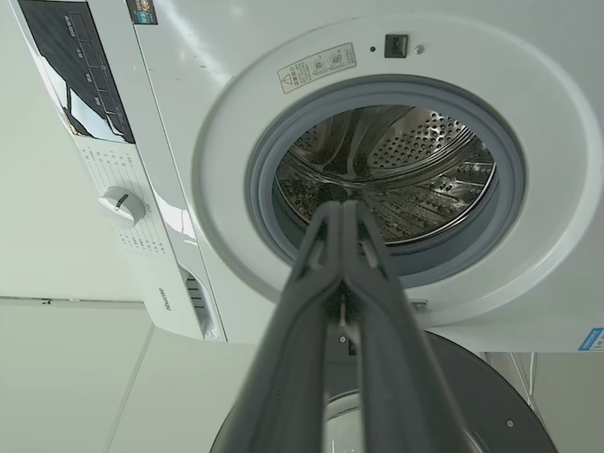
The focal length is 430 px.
Estimate the distance between the camera and the point at <131, 32>. [metres]
Answer: ~0.405 m
What is the depth value of the point at <593, 321>, in metres?
Answer: ~0.636 m
Give me the range from the camera to the point at <155, 148>. [metres]
Answer: ~0.499 m
Depth of the point at <182, 138> from the viewer, in metres?
Answer: ~0.483 m
If you measured straight from the point at <131, 32> to the point at <532, 388> with a ruler, what would you get, in metres?
Answer: ~1.342 m
In this picture, how far from the camera is the point at <585, 382>, in metres?
Answer: ~0.947 m
Tell me the distance between the camera and the point at <532, 388>. [metres]
Answer: ~1.227 m
